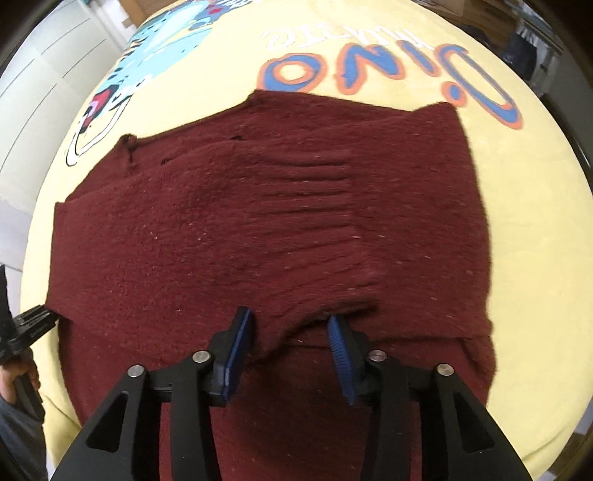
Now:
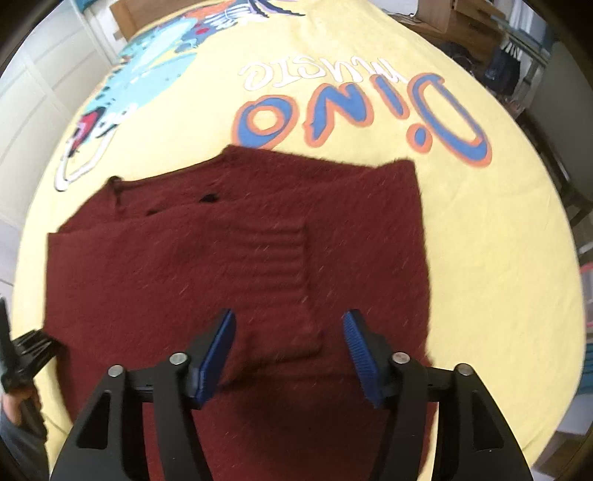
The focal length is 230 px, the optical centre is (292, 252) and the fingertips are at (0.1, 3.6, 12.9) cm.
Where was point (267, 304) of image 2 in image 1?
[309, 245]
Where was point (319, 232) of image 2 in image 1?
[365, 168]
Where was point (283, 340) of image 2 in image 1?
[335, 291]
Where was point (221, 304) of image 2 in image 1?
[249, 250]
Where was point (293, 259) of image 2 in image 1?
[339, 193]
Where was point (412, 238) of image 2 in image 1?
[467, 178]
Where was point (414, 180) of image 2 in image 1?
[460, 122]
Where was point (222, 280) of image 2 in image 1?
[251, 221]
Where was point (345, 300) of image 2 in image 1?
[401, 243]
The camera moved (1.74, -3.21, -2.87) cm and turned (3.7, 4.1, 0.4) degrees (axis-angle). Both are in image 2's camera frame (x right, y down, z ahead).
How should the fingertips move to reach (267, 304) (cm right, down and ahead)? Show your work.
Match in image 1: (309, 245)
Lens distortion: small
Corrected for the turn = (309, 245) rotated by (-3.7, -4.1, -0.4) degrees = (293, 260)
Parallax in y = 260 - 304 = -44 px
Pixels from centre = 260 - 252 = 8 px
Depth = (focal length * move down - pixels from centre * move ahead) / parallax = (230 * (-3.21) - 8 * (-2.87)) / (-44) = (-738.3 - (-22.96)) / (-44) = -715.34 / (-44) = 16.3 cm
Right of the camera = (x - centre x) * depth / focal length = (267 - 292) * 16.3 / 230 = -1.8 cm
Down from the camera = (y - centre y) * depth / focal length = (304 - 252) * 16.3 / 230 = 3.7 cm
From the fingertips = (right, down, depth) - fingertips = (-1.8, 3.7, 16.3) - (0.1, 3.6, 12.9) = (-1.9, 0.1, 3.4) cm
Between the fingers? no
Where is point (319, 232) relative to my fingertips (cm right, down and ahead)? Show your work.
Match in image 1: (365, 168)
Lens distortion: too large to triangulate
Depth ~ 17.3 cm
Right of the camera = (x - centre x) * depth / focal length = (319 - 292) * 17.3 / 230 = 2.0 cm
Down from the camera = (y - centre y) * depth / focal length = (232 - 252) * 17.3 / 230 = -1.5 cm
From the fingertips = (right, down, depth) - fingertips = (2.0, -1.5, 17.3) - (0.1, 3.6, 12.9) = (1.9, -5.1, 4.4) cm
Between the fingers? no
